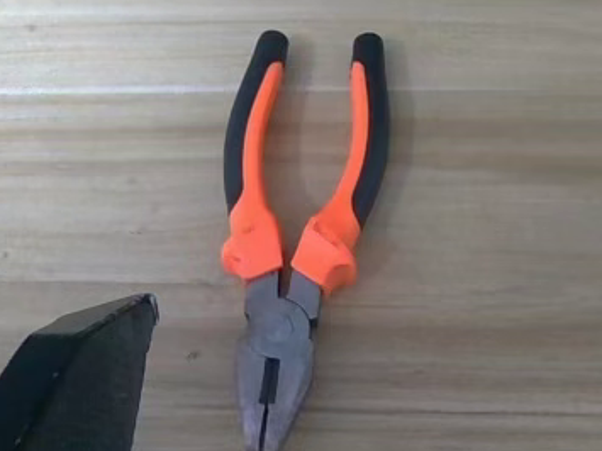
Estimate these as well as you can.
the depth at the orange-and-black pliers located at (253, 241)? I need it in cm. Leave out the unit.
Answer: 21
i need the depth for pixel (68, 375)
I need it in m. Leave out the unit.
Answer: 0.07
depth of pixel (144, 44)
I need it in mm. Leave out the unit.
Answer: 269
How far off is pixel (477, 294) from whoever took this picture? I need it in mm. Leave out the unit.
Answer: 218
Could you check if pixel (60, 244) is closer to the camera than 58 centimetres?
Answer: Yes.
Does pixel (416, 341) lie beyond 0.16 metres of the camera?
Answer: Yes.
